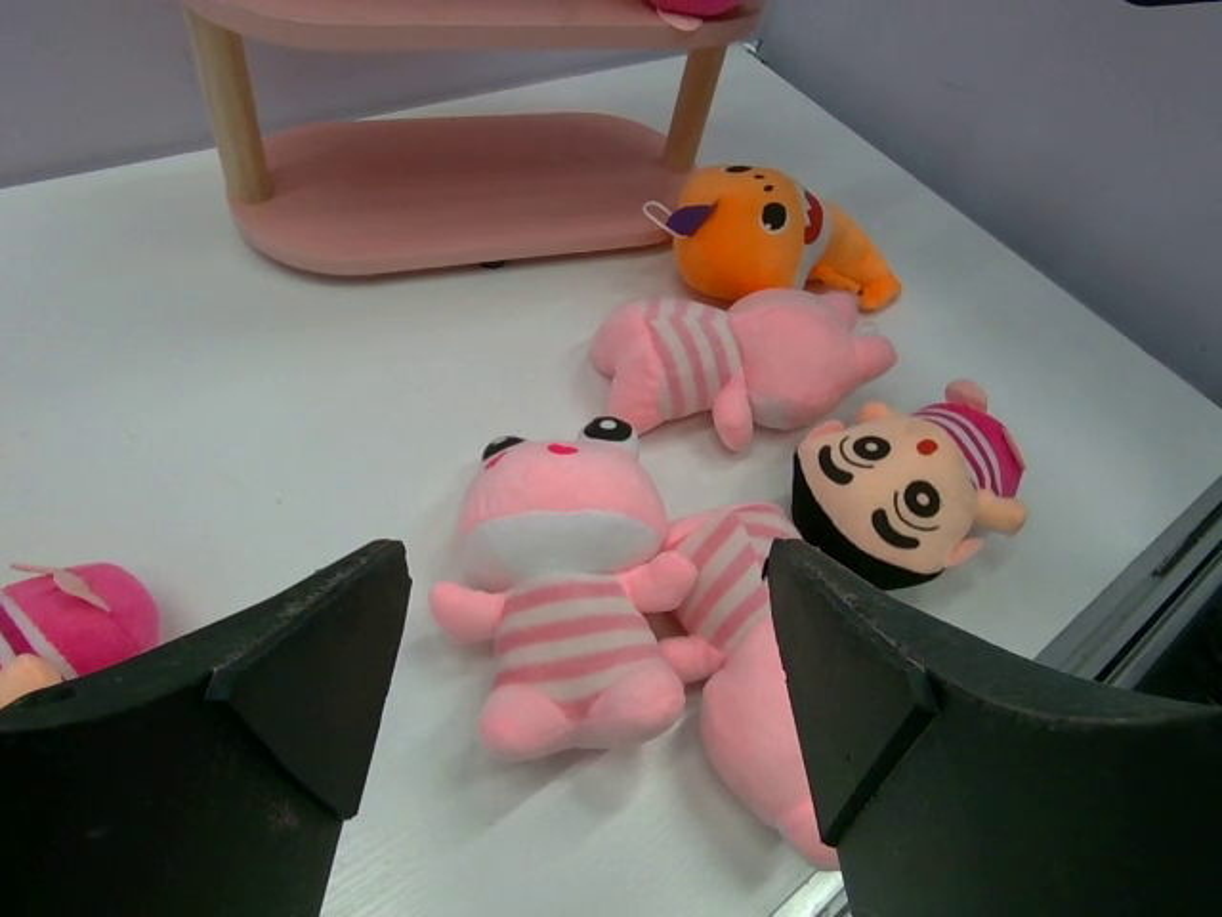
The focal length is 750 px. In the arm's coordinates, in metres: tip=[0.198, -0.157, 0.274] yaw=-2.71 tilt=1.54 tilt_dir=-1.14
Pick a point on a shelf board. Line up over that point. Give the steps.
Shelf board: at (520, 29)
Where the gripper would land: (517, 837)
Offset right in the image ~ -0.040 m
Offset up in the image ~ 0.398 m
Image right, in the arm's axes = (cos(yaw), sin(yaw)) = (cos(-2.71), sin(-2.71)) = (-0.908, -0.418)
Image up, in the arm's axes = (-sin(yaw), cos(yaw)) = (0.418, -0.908)
Move = offset right * image right + offset up * image up = -0.040 * (-0.908, -0.418) + 0.398 * (0.418, -0.908) = (0.203, -0.345) m
New position = tip + move = (0.198, -0.157) + (0.203, -0.345) = (0.401, -0.502) m
Length of the move = sqrt(0.203**2 + (-0.345)**2) = 0.400 m
Lined up before the move (within 0.02 m)? 0.400 >= 0.02, so no
